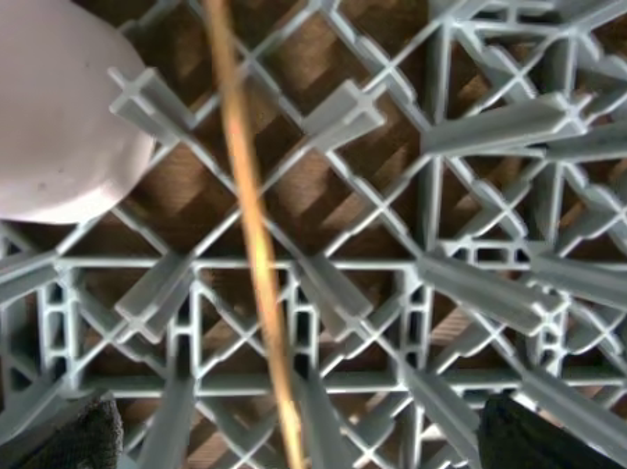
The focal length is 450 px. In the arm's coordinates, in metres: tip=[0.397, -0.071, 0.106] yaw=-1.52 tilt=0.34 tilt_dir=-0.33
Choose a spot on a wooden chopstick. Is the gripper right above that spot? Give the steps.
Wooden chopstick: pixel (259, 245)
Where the gripper would land: (267, 308)
Error right in the image ~ -0.003 m
Error up in the image ~ 0.026 m
Image right, in the arm's axes = (cos(yaw), sin(yaw)) = (cos(-1.52), sin(-1.52)) = (0.051, -0.999)
Image up, in the arm's axes = (-sin(yaw), cos(yaw)) = (0.999, 0.051)
Move = error right * image right + error up * image up = -0.003 * (0.051, -0.999) + 0.026 * (0.999, 0.051) = (0.026, 0.004) m
New position = tip + move = (0.397, -0.071) + (0.026, 0.004) = (0.423, -0.067) m
Distance to move = sqrt(0.026**2 + 0.004**2) = 0.026 m
Lined up (within 0.02 m)? 0.026 >= 0.02, so no
